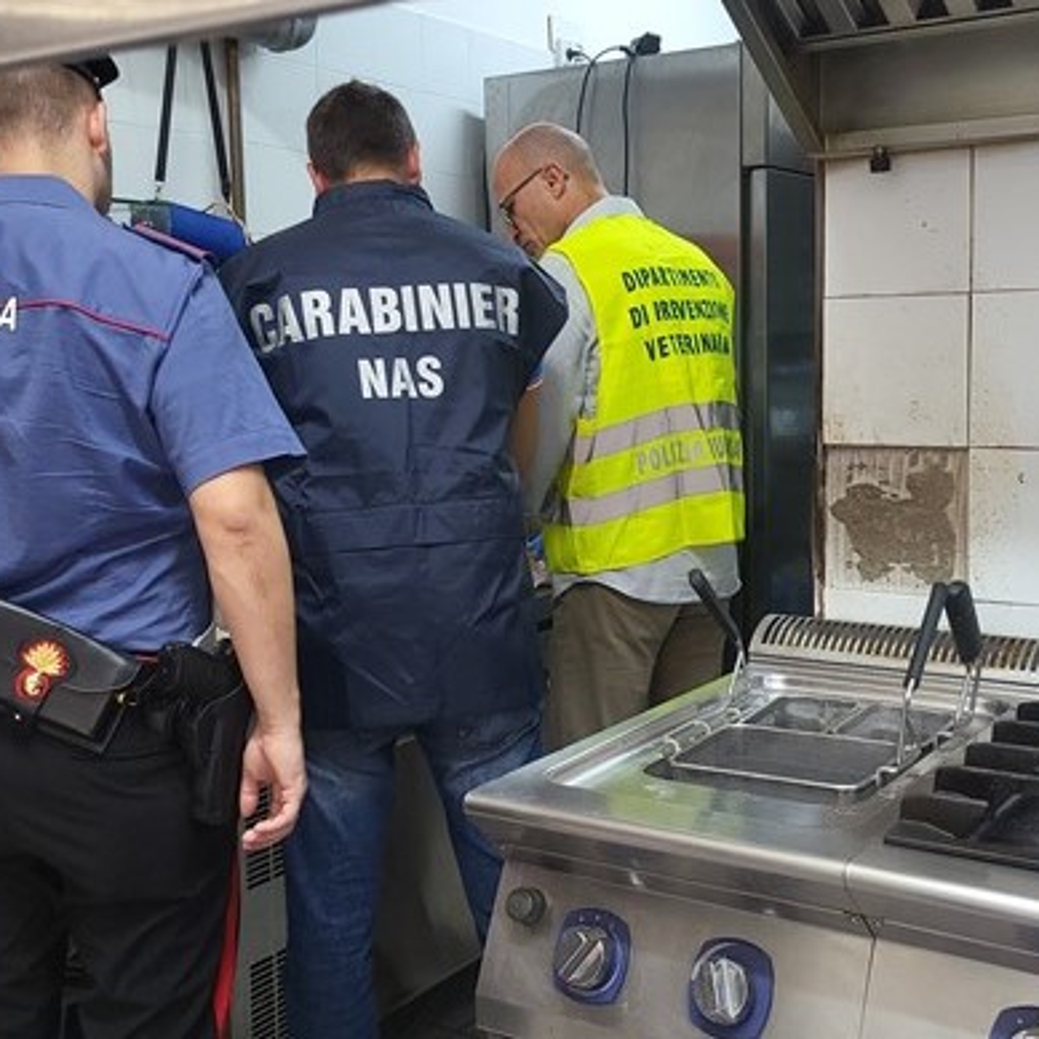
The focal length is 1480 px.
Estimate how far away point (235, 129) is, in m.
2.570
